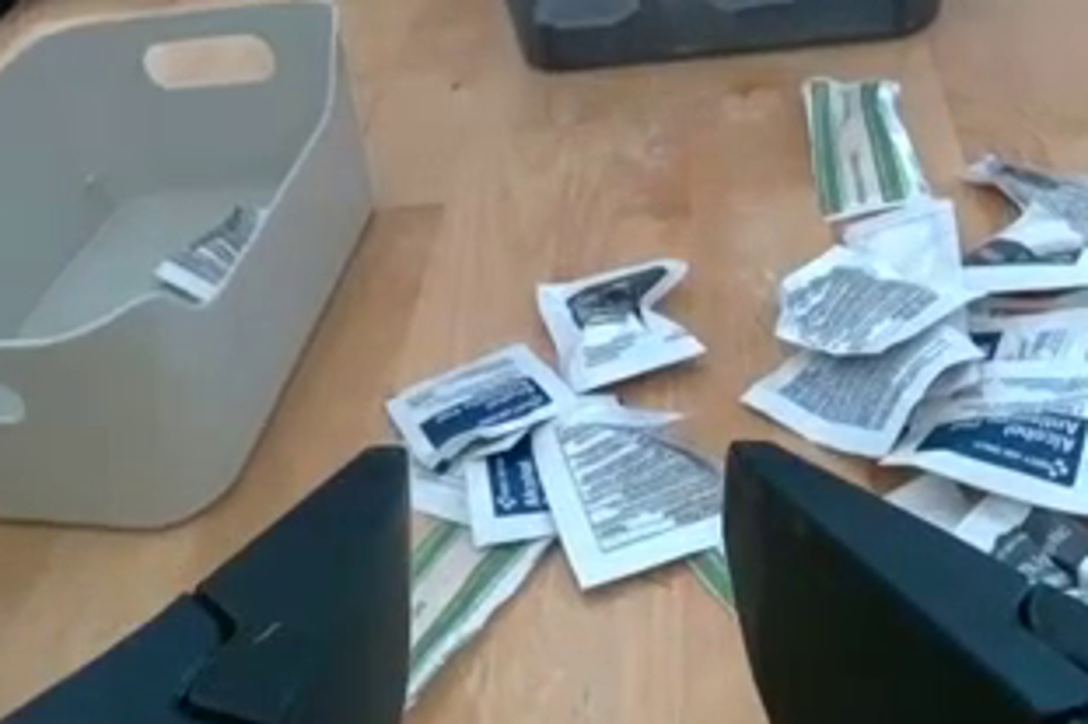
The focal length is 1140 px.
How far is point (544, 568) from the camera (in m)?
0.287
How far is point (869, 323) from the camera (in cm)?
31.7
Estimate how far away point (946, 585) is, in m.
0.074
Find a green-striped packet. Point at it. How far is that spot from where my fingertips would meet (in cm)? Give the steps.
Where the fingertips would meet: pixel (558, 481), depth: about 11.0 cm
Green-striped packet: pixel (869, 173), depth: about 39.1 cm
Forward = object depth - fingertip depth = 39.1 - 11.0 = 28.1 cm
Right of the fingertips: about 13.3 cm
Down from the fingertips: about -5.7 cm
Distance = sqrt(forward^2 + right^2 + down^2) = sqrt(28.1^2 + 13.3^2 + (-5.7)^2) = 31.6 cm
